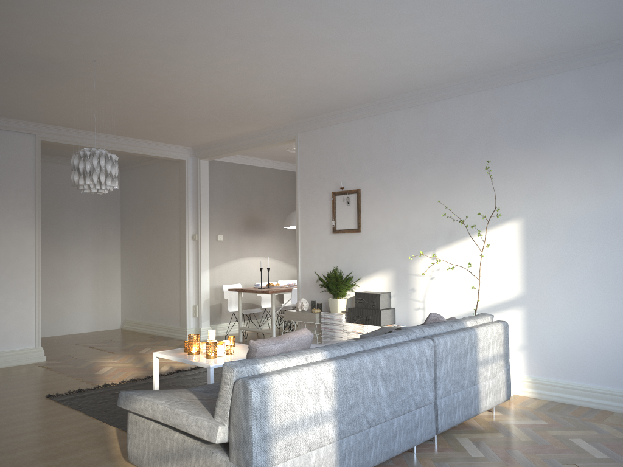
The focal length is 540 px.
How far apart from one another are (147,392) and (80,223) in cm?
658

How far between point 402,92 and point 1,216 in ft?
15.1

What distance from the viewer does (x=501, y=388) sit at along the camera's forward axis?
156 inches

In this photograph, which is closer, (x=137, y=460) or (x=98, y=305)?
(x=137, y=460)

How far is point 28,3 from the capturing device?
3.32m

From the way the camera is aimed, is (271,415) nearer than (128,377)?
Yes

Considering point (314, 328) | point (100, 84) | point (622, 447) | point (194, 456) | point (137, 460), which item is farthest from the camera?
point (314, 328)

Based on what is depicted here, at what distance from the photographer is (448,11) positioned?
3504 millimetres

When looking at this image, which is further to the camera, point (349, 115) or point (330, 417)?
point (349, 115)

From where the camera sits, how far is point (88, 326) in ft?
28.7

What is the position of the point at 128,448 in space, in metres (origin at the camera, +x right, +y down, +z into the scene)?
(-1.00, 1.13, 2.94)

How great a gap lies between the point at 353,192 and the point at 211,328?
3.33 m

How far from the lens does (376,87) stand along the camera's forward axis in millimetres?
5087

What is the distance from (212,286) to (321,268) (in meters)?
2.55

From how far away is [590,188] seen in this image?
423cm

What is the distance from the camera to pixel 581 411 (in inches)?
161

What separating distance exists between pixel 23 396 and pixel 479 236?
4295 mm

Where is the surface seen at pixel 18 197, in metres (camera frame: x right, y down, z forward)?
(-3.37, -0.51, 6.20)

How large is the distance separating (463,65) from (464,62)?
0.24 feet

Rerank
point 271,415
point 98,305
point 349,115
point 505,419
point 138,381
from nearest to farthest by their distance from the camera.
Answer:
point 271,415
point 505,419
point 138,381
point 349,115
point 98,305

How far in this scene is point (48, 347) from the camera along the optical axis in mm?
7310

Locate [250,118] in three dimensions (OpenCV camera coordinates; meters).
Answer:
(-0.70, -1.42, 6.21)

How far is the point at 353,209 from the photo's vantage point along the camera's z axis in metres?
5.86
